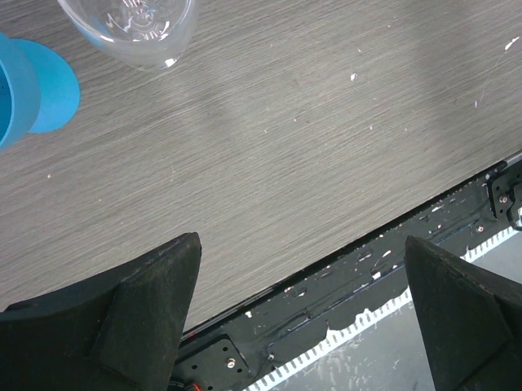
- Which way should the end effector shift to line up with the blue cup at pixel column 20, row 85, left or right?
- Easy: left.
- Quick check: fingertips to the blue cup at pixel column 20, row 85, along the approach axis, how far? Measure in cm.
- Estimated 7.2 centimetres.
